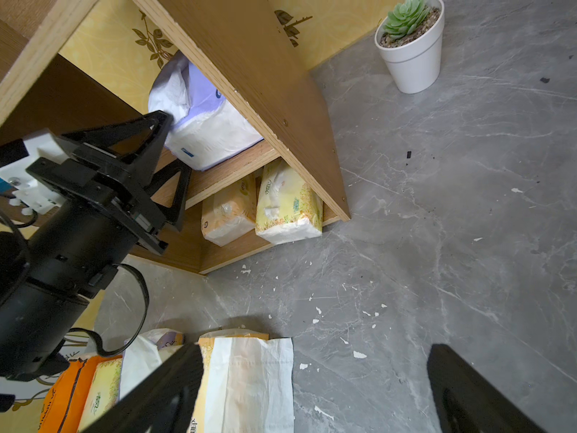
The camera sees the grey floor at 481,224 at a depth of 0.261 m.
When the point at 151,296 and the point at 405,206 are compared by distance to the camera, the closer is the point at 405,206.
Between the point at 547,172 and the point at 548,62, the greater distance from the camera belongs to the point at 548,62.
The point at 64,279 lies at roughly 0.181 m from the camera.
A string stretched from the point at 409,167 to the grey floor at 481,224 would measure 0.117 m.
Relative to the camera, the point at 409,167 sits at a depth of 0.337 m.
The point at 319,217 lies at roughly 0.344 m from the camera.
The estimated distance from the point at 151,296 to the point at 405,206 is 0.540 m.
